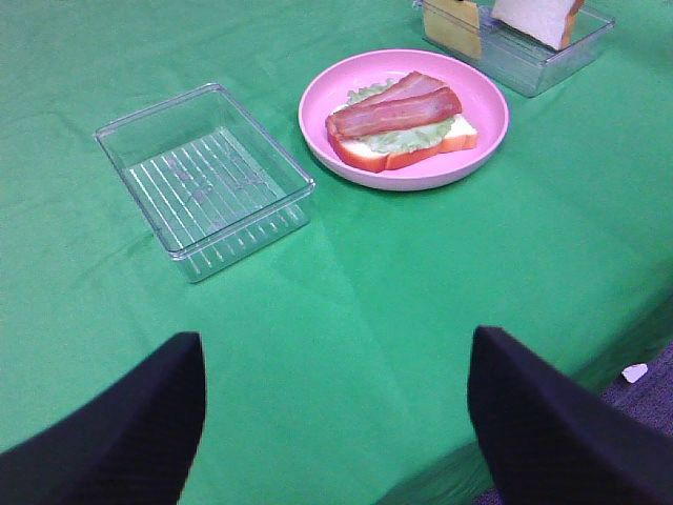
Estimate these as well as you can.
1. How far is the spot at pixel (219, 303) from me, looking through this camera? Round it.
roughly 42 cm
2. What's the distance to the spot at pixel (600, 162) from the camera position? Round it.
roughly 51 cm
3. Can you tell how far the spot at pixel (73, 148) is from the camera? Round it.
roughly 55 cm
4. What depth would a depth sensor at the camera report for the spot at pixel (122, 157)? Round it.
roughly 53 cm
